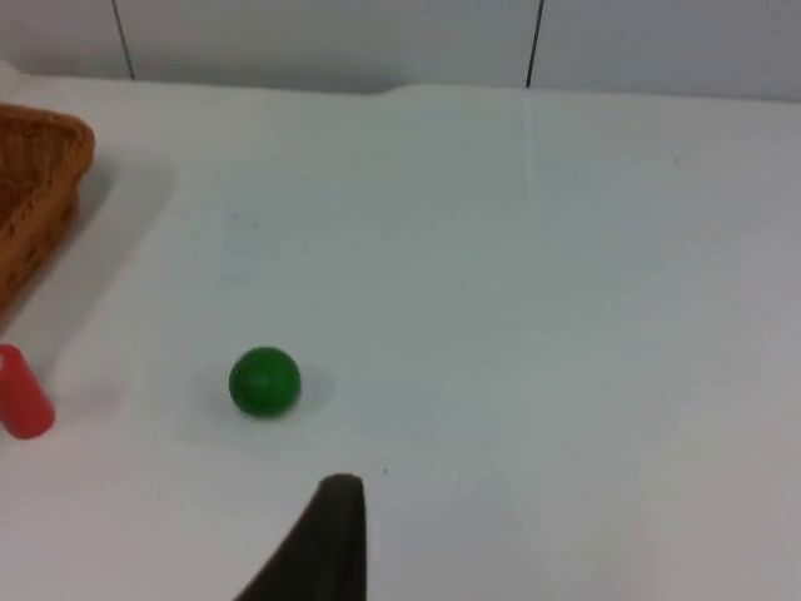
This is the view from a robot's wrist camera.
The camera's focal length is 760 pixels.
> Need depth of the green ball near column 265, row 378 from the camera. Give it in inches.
18.3 inches.
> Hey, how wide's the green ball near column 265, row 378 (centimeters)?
4.3 centimeters.
